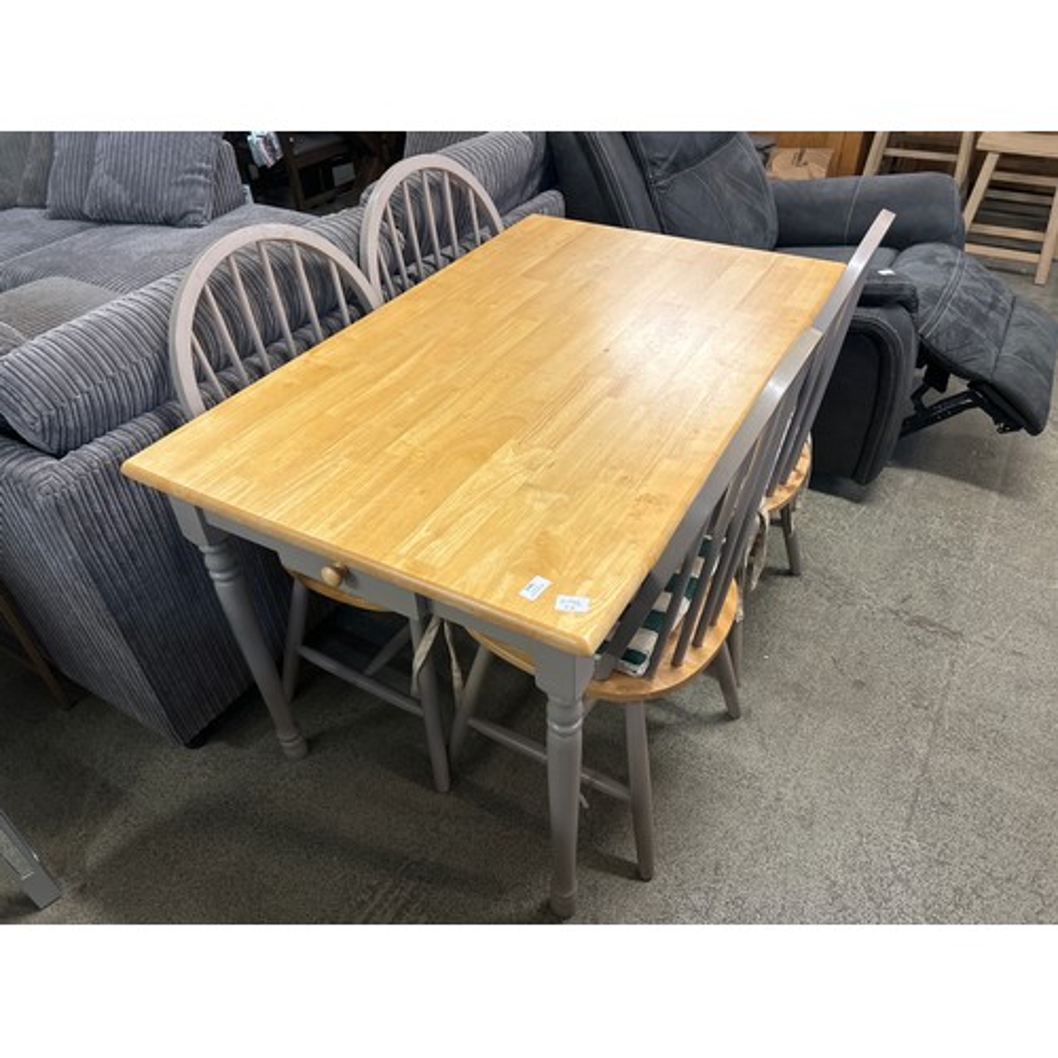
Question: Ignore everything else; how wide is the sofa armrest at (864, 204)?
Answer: approximately 0.6 ft

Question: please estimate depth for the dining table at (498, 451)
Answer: approximately 5.2 ft

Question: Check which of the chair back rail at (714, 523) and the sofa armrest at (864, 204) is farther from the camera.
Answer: the sofa armrest

